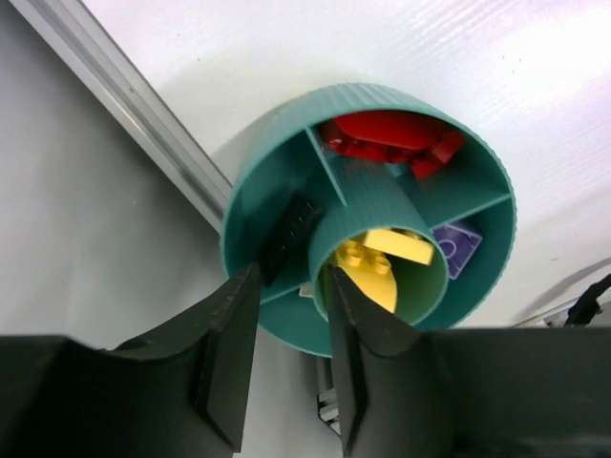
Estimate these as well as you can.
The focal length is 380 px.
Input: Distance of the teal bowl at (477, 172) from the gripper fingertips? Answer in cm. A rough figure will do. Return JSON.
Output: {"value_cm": 11}
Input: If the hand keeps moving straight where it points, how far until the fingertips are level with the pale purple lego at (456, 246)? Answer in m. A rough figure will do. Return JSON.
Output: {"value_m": 0.05}
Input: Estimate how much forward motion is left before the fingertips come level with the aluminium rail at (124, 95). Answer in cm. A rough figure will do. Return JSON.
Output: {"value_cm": 17}
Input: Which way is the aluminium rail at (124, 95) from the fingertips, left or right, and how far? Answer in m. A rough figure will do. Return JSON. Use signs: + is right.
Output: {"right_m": -0.13}
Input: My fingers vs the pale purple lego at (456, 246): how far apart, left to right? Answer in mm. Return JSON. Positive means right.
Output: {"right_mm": 92}
